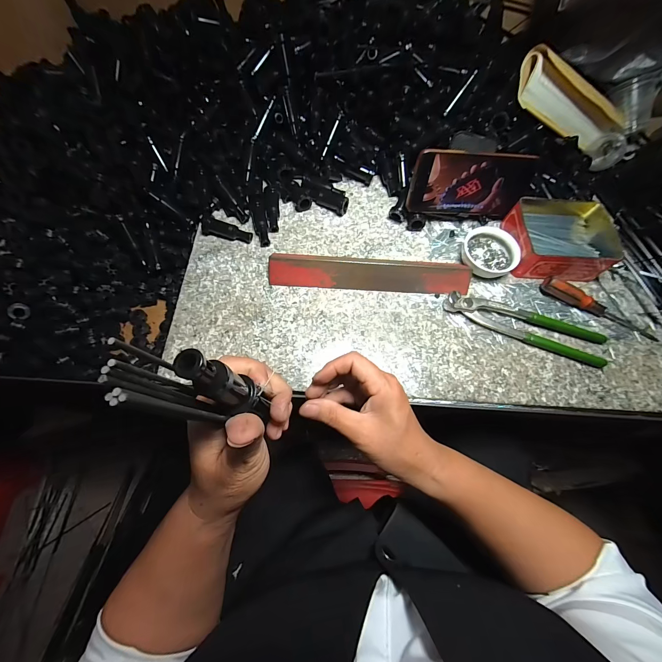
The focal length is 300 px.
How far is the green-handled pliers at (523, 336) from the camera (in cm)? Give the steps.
Edge pixels: (443, 302), (606, 360)
True span across the line of sight ≈ 21.6 cm
Span in the image = √((606 - 443)² + (360 - 302)²) = 173 px
Distance = focal length × true span / span in the image = 300 × 21.6 / 173 = 37.5 cm
